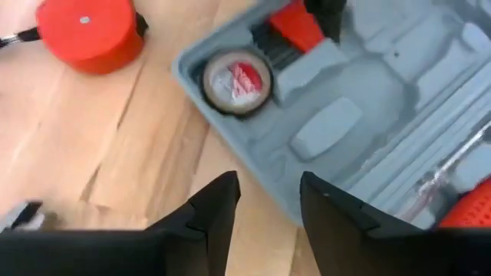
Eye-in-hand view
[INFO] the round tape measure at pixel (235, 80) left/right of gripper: Left.
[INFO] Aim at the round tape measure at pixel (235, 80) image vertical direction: Up.
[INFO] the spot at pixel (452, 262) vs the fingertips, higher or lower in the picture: Lower.
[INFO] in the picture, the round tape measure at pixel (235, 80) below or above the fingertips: Above.
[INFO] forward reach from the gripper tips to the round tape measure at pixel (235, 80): 62 millimeters.
